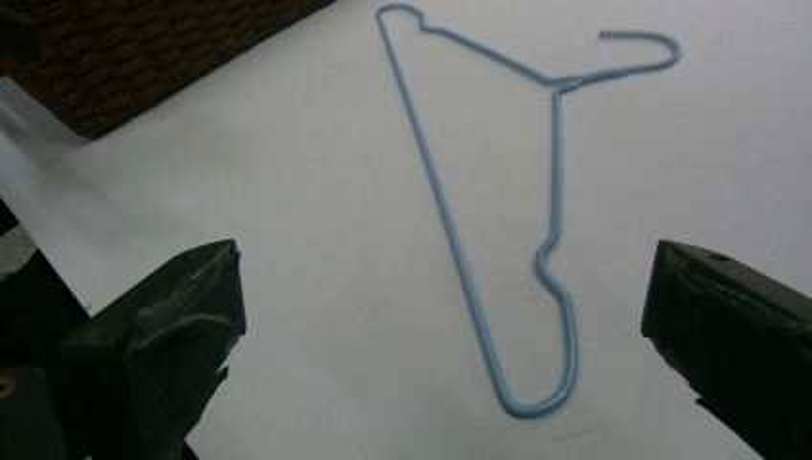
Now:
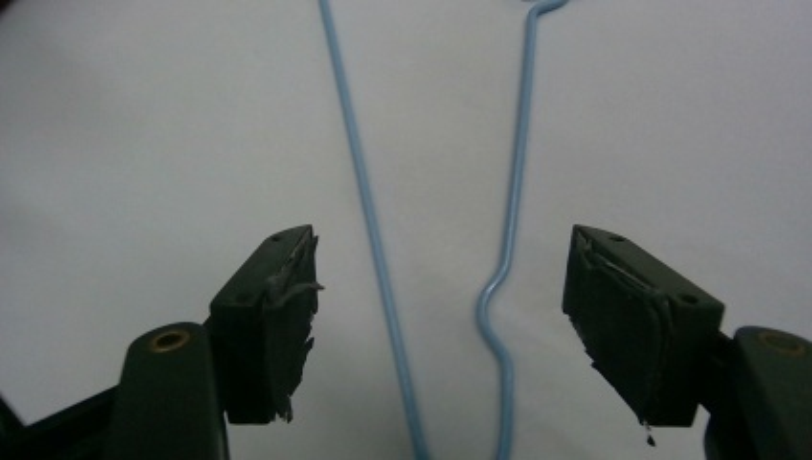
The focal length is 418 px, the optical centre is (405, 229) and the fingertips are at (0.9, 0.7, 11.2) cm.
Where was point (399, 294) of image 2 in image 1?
[469, 256]
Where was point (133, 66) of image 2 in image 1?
[257, 125]
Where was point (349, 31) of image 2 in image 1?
[422, 104]
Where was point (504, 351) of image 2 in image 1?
[563, 292]
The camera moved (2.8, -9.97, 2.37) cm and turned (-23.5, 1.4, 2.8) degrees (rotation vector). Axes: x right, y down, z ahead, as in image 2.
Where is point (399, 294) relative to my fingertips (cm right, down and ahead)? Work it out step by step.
Same point in image 1: (469, 256)
Lens distortion: small
Without the rotation = (469, 256) rotated by (23.5, -1.4, -2.8) degrees = (459, 76)
Shift in y = 76 - 294 = -218 px
Pixels from centre = 76 - 229 = -153 px
Depth = (focal length * move down - pixels from centre * move ahead) / shift = (418 * (-9.97) - (-153) * 2.37) / (-218) = (-4167.46 - (-362.61)) / (-218) = -3804.85 / (-218) = 17.5 cm
Right of the camera = (x - centre x) * depth / focal length = (399 - 405) * 17.5 / 418 = -0.3 cm
Down from the camera = (y - centre y) * depth / focal length = (294 - 229) * 17.5 / 418 = 2.7 cm
Offset = (right, down, depth) - fingertips = (-0.3, 2.7, 17.5) - (0.9, 0.7, 11.2) = (-1.2, 2.0, 6.3) cm
Would closing now pinch that exact spot? no
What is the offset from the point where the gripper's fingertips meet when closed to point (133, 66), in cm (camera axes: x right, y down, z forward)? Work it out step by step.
Same point in image 1: (257, 125)
Lens distortion: small
Without the rotation = (257, 125) rotated by (23.5, -1.4, -2.8) degrees = (200, -83)
Shift in y = -83 - 66 = -149 px
Pixels from centre = -83 - 229 = -312 px
Depth = (focal length * move down - pixels from centre * move ahead) / shift = (418 * (-9.97) - (-312) * 2.37) / (-149) = (-4167.46 - (-739.44)) / (-149) = -3428.02 / (-149) = 23.0 cm
Right of the camera: about -15.2 cm
Down from the camera: about -9.1 cm
Offset = (right, down, depth) - fingertips = (-15.2, -9.1, 23.0) - (0.9, 0.7, 11.2) = (-16.1, -9.8, 11.8) cm
Would closing now pinch that exact spot? no
